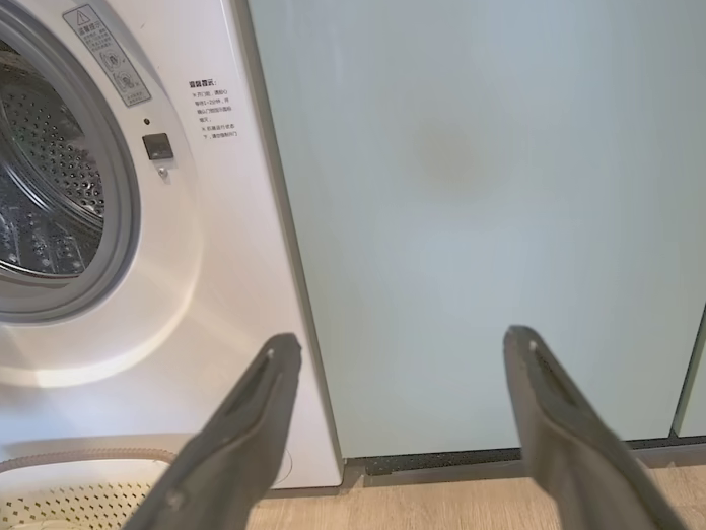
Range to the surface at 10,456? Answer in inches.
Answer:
The depth is 26.0 in.
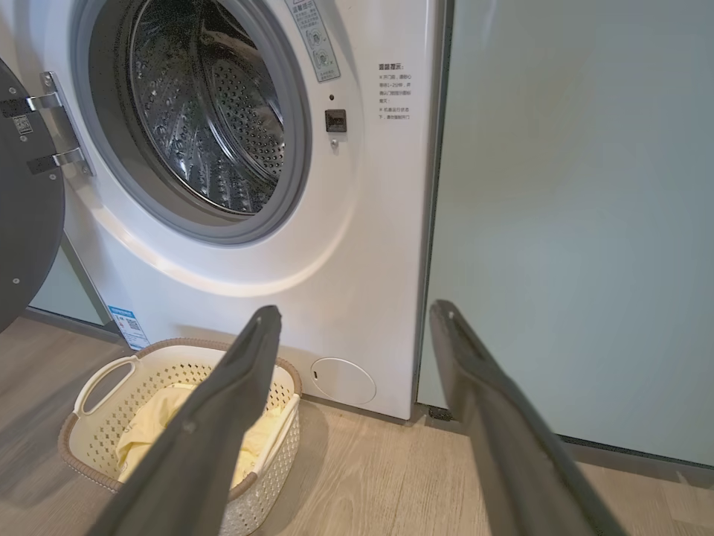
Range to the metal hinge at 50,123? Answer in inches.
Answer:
The depth is 18.1 in.
